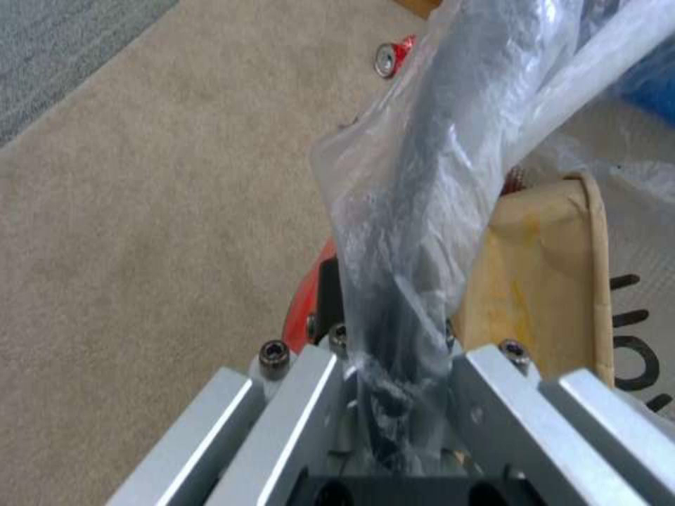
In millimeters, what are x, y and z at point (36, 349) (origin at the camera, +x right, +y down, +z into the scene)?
(-302, 74, 341)

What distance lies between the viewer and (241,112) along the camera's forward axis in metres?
0.588

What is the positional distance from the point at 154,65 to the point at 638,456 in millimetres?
683

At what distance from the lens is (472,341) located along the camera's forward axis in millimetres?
156

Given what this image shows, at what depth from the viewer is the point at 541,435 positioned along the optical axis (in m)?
0.065

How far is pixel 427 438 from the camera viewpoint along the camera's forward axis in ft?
0.303

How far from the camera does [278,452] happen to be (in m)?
0.064

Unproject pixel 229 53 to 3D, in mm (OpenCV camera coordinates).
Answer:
(-205, -284, 653)

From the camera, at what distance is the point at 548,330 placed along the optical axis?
14.9 cm

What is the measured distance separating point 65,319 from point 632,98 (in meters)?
0.480

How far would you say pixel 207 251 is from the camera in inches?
17.69

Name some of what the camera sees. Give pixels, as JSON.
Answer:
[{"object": "crinkly clear plastic liner", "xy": [415, 211]}]

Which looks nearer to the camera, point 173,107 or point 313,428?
point 313,428

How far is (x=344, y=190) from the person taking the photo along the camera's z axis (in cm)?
11.0

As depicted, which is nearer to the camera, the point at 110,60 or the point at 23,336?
the point at 23,336

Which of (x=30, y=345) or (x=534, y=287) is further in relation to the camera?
(x=30, y=345)

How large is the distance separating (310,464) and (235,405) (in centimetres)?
1.9

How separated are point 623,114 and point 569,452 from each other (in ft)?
0.471
